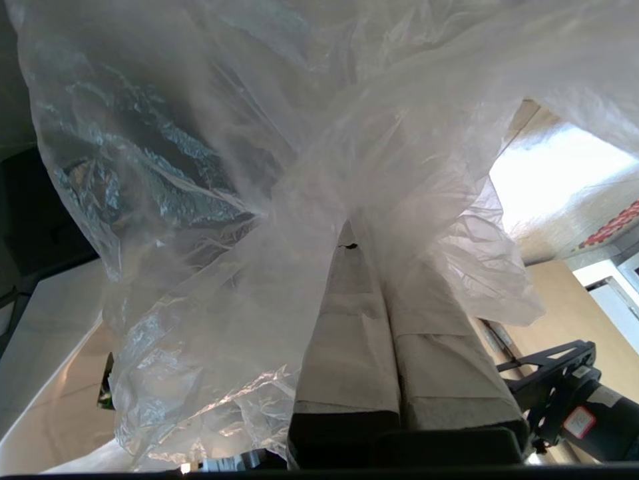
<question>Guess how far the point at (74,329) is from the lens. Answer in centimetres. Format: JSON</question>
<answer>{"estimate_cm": 38.2}</answer>
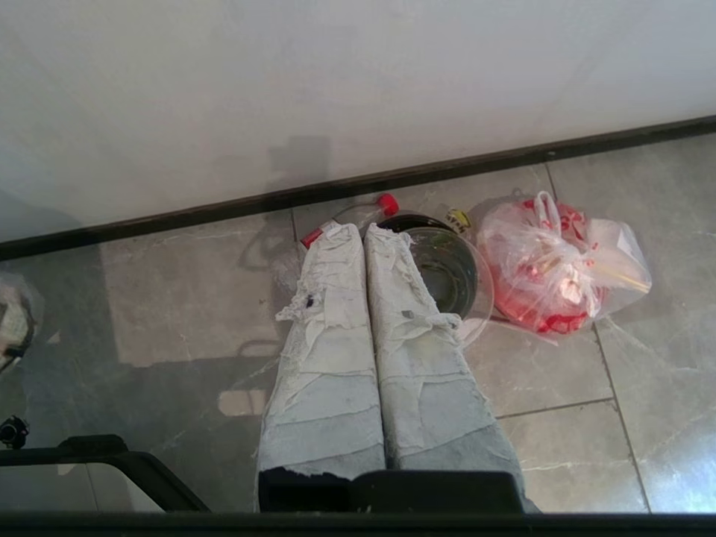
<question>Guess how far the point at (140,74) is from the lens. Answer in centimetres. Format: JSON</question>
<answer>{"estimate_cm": 42.3}</answer>
